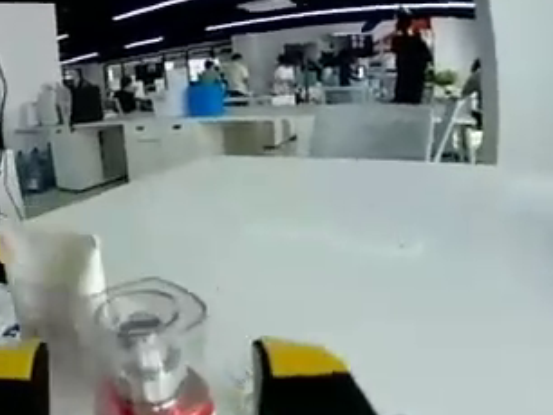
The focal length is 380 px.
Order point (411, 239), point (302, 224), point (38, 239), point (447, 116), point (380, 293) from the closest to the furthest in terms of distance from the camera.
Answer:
point (38, 239) → point (380, 293) → point (411, 239) → point (302, 224) → point (447, 116)

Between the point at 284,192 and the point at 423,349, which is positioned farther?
the point at 284,192

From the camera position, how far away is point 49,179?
3.619 meters

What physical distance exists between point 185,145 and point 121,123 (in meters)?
0.677

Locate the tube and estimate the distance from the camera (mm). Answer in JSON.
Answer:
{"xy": [58, 282], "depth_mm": 118}

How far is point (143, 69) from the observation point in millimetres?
4900

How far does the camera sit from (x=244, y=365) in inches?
12.34

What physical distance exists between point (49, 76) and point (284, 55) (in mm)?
3326

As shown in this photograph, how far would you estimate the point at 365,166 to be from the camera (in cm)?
101.0

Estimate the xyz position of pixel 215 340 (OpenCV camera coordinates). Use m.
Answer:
(-0.052, 0.128, 0.347)

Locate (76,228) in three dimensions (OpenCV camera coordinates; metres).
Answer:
(-0.364, 0.043, 0.630)

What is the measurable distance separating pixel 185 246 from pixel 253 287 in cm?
16.9

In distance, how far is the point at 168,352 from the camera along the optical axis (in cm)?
10.6

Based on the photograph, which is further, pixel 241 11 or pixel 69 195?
pixel 241 11

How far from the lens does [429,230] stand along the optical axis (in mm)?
584

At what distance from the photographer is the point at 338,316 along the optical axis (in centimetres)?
38.3

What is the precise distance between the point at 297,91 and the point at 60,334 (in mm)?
5356

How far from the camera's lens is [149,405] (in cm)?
10.6
